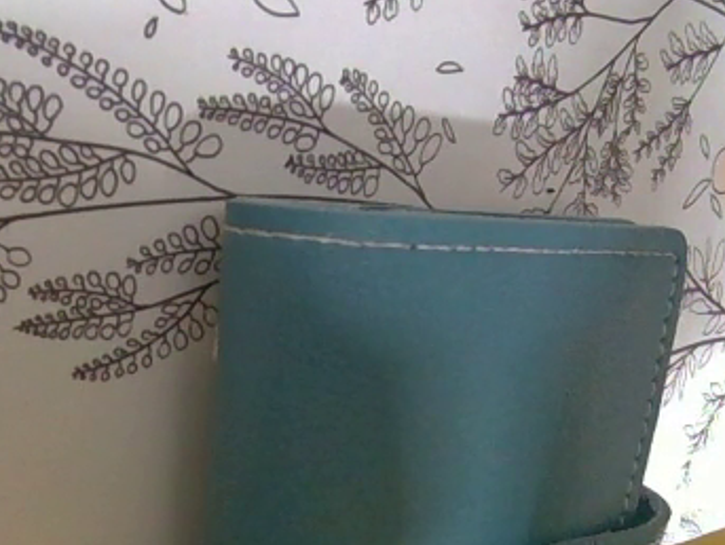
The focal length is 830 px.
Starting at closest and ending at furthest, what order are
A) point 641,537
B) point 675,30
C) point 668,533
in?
point 641,537
point 675,30
point 668,533

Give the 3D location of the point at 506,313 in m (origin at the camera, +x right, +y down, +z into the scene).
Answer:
(0.016, 0.005, 0.096)

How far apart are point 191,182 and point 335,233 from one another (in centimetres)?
1.9

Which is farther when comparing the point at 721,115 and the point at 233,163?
the point at 721,115

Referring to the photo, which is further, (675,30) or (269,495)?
(675,30)

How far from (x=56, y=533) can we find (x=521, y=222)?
0.202 ft

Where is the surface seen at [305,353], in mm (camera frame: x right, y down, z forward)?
(-6, 8, 82)

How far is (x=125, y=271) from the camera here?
0.085 meters

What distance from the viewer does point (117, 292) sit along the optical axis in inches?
3.33

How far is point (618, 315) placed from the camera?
0.367ft

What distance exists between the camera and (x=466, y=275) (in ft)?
0.298

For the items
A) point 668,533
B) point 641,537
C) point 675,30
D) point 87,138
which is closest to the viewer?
point 87,138

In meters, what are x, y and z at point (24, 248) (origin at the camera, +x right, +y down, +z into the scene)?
(-0.033, -0.002, 0.077)

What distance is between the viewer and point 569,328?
0.344 ft

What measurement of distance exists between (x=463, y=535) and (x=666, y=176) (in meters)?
0.083

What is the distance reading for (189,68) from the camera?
0.286 feet

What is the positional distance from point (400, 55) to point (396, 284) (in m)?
0.036

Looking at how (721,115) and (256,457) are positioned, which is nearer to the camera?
(256,457)

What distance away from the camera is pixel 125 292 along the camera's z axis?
85 mm

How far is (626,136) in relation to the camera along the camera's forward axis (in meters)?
0.143

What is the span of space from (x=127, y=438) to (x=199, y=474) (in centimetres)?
1.1

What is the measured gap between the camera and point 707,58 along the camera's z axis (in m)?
0.156

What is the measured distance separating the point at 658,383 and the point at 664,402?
0.155ft
